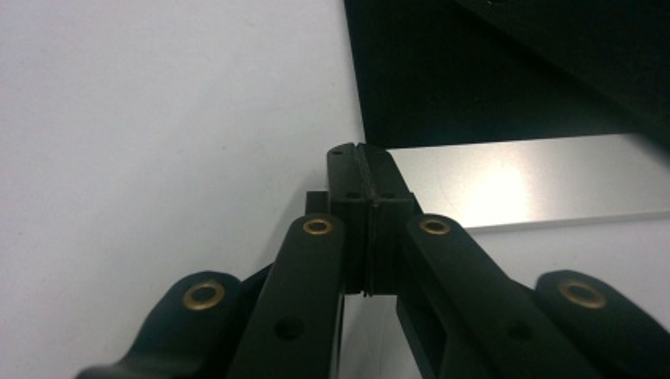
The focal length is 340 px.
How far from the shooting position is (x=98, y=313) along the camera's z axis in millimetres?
95

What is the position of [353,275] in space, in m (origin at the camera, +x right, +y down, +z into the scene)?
(0.004, 0.021, 0.082)

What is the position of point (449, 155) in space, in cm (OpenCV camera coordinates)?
(4.0, -1.2, 12.0)

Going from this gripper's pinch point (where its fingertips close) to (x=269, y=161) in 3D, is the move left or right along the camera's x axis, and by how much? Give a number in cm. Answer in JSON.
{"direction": "left", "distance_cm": 2.7}

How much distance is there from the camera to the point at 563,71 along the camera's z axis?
0.137 meters

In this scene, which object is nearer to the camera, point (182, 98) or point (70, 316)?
point (70, 316)

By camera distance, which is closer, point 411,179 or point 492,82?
point 411,179

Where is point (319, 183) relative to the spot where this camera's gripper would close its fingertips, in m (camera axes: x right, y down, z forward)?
(-0.010, 0.003, 0.006)

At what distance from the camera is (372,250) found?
81mm

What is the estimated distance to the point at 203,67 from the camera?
133mm

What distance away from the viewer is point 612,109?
132 mm

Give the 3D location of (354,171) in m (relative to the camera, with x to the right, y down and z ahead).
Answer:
(0.005, -0.005, 0.092)

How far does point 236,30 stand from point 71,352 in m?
0.124

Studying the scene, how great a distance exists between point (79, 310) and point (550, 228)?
14.4 centimetres

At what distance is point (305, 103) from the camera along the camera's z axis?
0.127 m

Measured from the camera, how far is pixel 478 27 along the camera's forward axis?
14.6cm

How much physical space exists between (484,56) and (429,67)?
0.98 inches

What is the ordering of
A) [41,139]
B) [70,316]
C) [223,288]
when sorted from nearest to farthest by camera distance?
[223,288], [70,316], [41,139]

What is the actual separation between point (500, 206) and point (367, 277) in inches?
2.27

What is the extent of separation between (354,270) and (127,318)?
6.6 cm

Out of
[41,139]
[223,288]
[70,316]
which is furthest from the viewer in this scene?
[41,139]

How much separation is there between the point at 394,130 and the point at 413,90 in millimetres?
20

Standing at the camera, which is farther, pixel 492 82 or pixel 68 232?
pixel 492 82

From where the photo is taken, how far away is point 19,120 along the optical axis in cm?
12.0

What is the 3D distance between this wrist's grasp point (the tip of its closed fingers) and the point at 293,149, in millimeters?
24

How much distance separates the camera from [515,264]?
0.106 meters

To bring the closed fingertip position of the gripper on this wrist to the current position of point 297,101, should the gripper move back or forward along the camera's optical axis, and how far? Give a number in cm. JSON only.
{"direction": "forward", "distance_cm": 2.0}
